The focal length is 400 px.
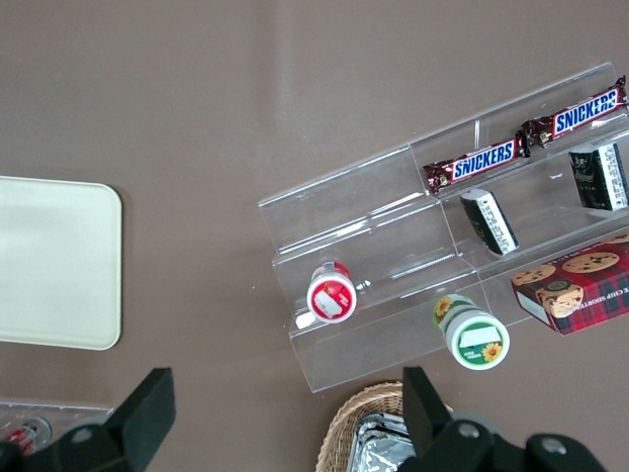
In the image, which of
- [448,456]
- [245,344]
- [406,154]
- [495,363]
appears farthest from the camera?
[245,344]

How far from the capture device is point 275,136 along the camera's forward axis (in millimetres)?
552

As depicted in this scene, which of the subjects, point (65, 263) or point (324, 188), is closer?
point (324, 188)

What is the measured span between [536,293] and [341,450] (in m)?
0.39

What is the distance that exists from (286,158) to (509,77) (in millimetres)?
312

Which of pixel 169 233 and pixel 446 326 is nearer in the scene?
pixel 446 326

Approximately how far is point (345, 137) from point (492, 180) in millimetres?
206

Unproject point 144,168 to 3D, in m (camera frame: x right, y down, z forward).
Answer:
(-0.241, -0.096, 0.571)

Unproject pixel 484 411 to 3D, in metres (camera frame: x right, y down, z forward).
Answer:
(0.257, 0.266, 0.608)

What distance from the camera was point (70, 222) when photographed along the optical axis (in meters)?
0.59

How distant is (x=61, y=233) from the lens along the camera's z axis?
0.60 m

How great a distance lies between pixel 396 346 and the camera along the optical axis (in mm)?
505

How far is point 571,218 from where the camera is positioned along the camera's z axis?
1.738 feet

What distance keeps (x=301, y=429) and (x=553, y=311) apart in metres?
0.42

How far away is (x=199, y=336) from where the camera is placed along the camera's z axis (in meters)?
0.60

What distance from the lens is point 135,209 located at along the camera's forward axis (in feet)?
1.91

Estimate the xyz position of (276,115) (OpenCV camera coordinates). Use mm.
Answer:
(-52, -165, 548)

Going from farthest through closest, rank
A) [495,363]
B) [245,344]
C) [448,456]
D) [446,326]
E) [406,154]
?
[245,344]
[406,154]
[446,326]
[495,363]
[448,456]

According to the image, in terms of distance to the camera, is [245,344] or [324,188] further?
[245,344]

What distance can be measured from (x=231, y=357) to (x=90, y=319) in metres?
0.22

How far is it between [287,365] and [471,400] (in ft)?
0.91

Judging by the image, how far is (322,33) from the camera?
52.7 cm

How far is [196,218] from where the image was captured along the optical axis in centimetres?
57.7
